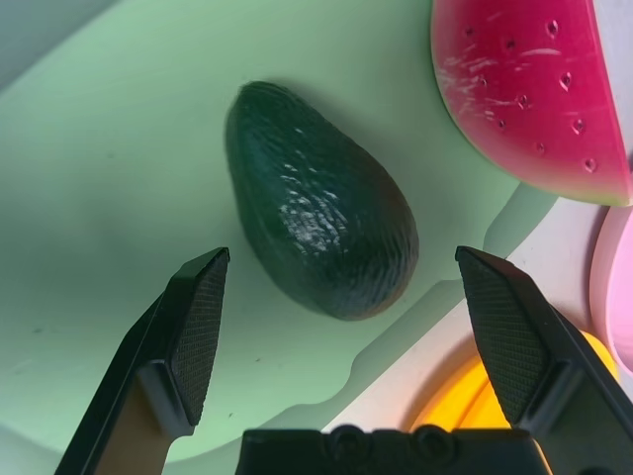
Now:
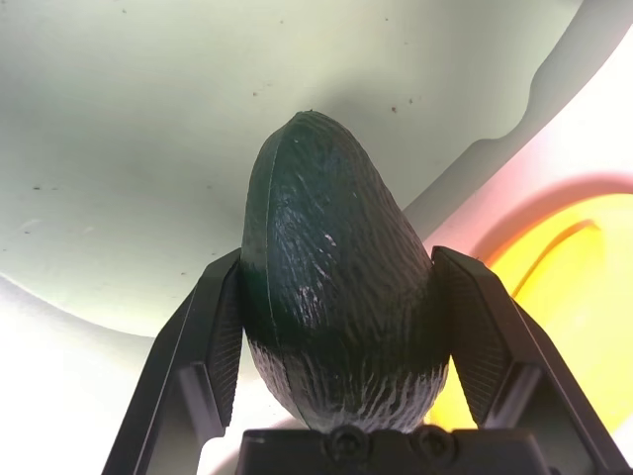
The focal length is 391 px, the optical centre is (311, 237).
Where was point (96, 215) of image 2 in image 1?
[75, 349]
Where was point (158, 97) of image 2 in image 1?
[153, 245]
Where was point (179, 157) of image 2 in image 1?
hidden
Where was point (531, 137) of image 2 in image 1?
hidden
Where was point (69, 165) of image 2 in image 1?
[55, 303]
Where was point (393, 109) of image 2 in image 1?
hidden
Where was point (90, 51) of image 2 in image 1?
[93, 205]
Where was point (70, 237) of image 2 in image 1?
[45, 370]
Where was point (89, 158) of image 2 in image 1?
[77, 297]
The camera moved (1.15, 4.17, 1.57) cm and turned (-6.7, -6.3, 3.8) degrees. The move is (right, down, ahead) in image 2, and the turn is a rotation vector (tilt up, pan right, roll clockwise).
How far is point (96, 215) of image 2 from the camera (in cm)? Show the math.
In image 1: (75, 349)
Lens distortion: small
Without the rotation = (75, 349) rotated by (6.7, 6.3, -3.8) degrees = (141, 309)
Parallax in y = 309 - 215 = 94 px
Pixels from centre = 309 - 237 = 72 px
Depth = (focal length · move down - pixels from centre · move ahead) / parallax = (391 · 4.17 - 72 · 1.57) / 94 = (1630.47 - 113.04) / 94 = 1517.43 / 94 = 16.1 cm
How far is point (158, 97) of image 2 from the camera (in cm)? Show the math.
In image 1: (153, 245)
Lens distortion: small
Without the rotation = (153, 245) rotated by (6.7, 6.3, -3.8) degrees = (200, 208)
Parallax in y = 208 - 97 = 111 px
Pixels from centre = 208 - 237 = -29 px
Depth = (focal length · move down - pixels from centre · move ahead) / parallax = (391 · 4.17 - (-29) · 1.57) / 111 = (1630.47 - (-45.53)) / 111 = 1676 / 111 = 15.1 cm
